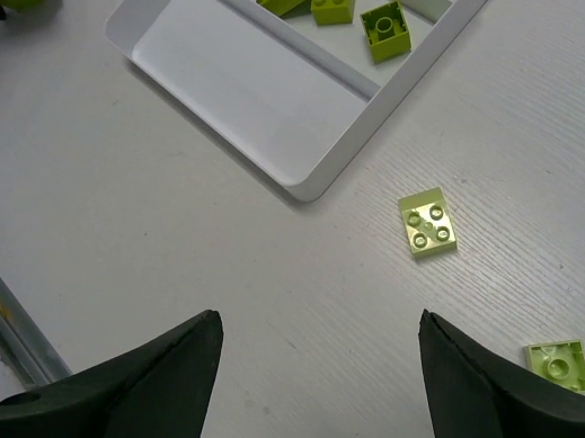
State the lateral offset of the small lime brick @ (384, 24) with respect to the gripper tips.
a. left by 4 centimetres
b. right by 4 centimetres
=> b
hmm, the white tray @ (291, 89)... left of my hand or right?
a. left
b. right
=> a
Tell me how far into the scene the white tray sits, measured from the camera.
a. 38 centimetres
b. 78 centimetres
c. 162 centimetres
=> a
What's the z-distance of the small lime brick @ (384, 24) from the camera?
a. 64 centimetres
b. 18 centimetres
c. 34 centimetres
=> c
